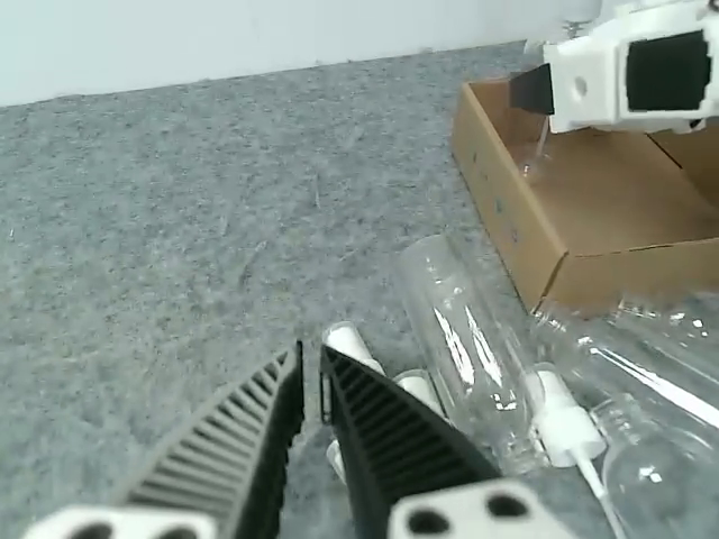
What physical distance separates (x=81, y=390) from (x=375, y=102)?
13.34 inches

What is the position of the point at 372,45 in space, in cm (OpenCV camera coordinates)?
(1.5, -24.0, 53.7)

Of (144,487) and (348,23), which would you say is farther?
(348,23)

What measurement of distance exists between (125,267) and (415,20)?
14.94 inches

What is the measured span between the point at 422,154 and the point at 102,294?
0.876ft

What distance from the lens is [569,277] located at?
0.899 feet

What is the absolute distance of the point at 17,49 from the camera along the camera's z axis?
46.2 centimetres

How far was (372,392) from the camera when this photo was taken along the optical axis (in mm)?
114

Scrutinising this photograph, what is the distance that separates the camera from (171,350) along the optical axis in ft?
1.01

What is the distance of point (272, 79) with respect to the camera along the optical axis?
0.49m

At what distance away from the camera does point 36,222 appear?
0.38 meters

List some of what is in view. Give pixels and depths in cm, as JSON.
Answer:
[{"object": "box", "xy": [506, 191], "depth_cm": 32.3}]

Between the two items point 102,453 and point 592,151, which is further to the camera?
point 592,151

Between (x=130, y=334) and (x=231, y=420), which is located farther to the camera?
(x=130, y=334)

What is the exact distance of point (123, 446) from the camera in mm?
264

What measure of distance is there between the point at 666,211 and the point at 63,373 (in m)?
0.41

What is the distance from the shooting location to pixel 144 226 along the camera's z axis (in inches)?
14.82

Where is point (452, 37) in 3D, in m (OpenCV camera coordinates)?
(0.100, -0.252, 0.545)
